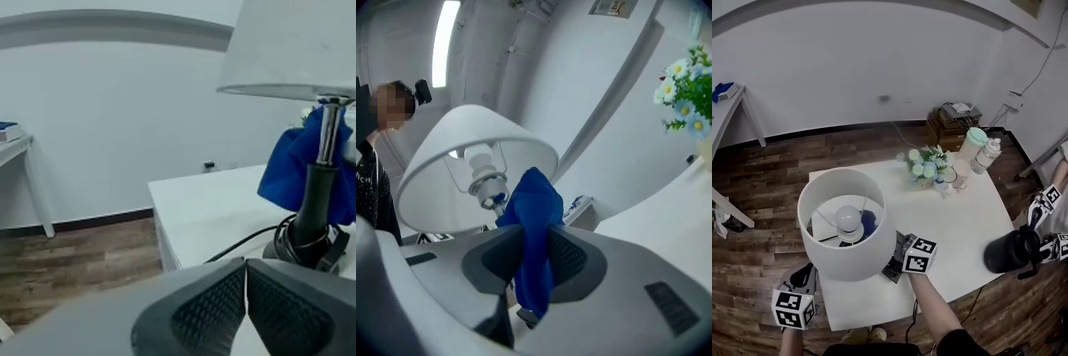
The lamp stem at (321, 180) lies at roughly 0.15 metres from the camera.
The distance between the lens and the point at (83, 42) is 1.14 metres.
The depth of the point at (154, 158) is 1.55 metres.
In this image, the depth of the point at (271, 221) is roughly 0.30 metres.
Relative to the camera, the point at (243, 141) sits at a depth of 1.67 metres.
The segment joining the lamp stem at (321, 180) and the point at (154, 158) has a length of 1.44 metres.
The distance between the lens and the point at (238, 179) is 0.48 metres.
